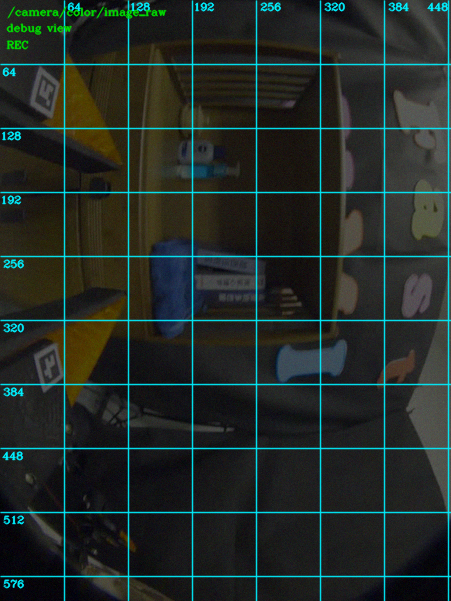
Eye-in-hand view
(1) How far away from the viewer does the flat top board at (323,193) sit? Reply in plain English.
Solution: In this image, the depth of the flat top board at (323,193) is roughly 51.4 cm.
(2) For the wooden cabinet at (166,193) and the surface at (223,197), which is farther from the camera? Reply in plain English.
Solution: Checking the wooden cabinet at (166,193) against the surface at (223,197), the farther from the camera turns out to be the surface at (223,197).
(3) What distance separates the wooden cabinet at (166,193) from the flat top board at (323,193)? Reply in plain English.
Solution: In the real scene, the wooden cabinet at (166,193) and the flat top board at (323,193) are separated by 38.9 cm, point to point.
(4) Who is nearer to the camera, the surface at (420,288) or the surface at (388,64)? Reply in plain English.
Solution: Measured from the camera, the closer of the surface at (420,288) and the surface at (388,64) is the surface at (388,64).
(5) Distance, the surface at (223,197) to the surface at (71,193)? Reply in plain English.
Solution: Measured point to point, the surface at (223,197) and the surface at (71,193) are 48.6 cm apart.
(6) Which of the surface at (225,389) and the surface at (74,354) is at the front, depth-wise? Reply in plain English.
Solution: Comparing the surface at (225,389) and the surface at (74,354), the smaller distance from the camera belongs to the surface at (74,354).
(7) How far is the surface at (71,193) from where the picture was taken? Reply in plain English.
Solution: From the viewpoint of this photo, the surface at (71,193) is 38.7 cm away.
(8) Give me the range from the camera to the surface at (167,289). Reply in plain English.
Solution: The camera is separated from the surface at (167,289) by 46.4 cm.
